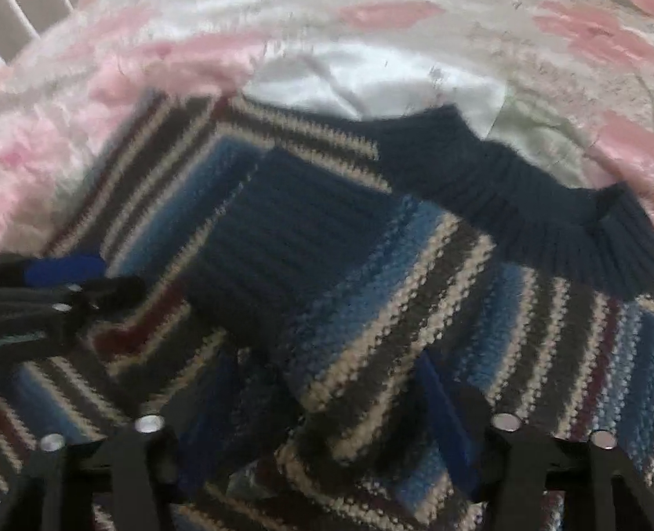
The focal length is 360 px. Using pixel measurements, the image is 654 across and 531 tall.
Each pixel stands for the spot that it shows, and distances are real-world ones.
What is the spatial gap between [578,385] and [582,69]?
269 mm

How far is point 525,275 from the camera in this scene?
0.509 ft

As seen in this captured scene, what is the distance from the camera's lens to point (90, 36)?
0.334 meters

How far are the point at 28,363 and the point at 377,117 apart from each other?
27.0 centimetres

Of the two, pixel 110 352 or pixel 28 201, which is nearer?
pixel 110 352

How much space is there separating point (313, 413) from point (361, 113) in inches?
6.74

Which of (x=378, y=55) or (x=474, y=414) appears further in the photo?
(x=378, y=55)

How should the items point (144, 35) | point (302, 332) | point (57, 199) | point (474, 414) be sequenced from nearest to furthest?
point (474, 414) → point (302, 332) → point (57, 199) → point (144, 35)

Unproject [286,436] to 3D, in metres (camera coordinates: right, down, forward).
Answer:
(-0.017, 0.071, 0.135)

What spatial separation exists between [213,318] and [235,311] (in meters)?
0.015

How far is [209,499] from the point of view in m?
0.128

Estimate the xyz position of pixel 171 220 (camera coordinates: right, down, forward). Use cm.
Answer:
(-8.9, -2.5, 18.9)

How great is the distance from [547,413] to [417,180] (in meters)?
0.134

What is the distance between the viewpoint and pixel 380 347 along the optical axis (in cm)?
13.3

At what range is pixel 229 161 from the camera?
0.201 metres

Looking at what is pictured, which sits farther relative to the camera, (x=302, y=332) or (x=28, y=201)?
(x=28, y=201)

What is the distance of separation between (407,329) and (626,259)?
5.46 inches

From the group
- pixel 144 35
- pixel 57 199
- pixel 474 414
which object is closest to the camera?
pixel 474 414

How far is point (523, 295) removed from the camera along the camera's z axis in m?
0.150

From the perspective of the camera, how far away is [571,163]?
0.574ft

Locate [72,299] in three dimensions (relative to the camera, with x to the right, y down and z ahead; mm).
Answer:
(-114, 15, 129)

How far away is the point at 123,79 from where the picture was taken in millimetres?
245

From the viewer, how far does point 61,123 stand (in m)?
0.253
